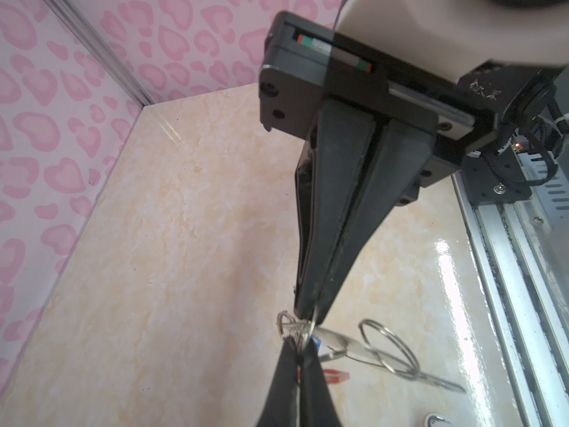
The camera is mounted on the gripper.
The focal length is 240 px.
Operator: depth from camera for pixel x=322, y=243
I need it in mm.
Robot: 90mm
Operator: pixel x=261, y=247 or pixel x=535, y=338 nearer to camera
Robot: Pixel x=535, y=338
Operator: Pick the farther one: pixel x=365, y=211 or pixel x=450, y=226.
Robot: Pixel x=450, y=226
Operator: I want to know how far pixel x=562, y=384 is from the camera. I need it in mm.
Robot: 224mm
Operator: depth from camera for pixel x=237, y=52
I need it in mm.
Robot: 609mm
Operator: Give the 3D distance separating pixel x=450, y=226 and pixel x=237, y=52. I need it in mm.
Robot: 601mm
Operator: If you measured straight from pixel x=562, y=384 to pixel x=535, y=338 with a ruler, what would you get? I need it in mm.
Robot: 39mm
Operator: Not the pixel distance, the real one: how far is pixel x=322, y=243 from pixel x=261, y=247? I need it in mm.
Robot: 304mm
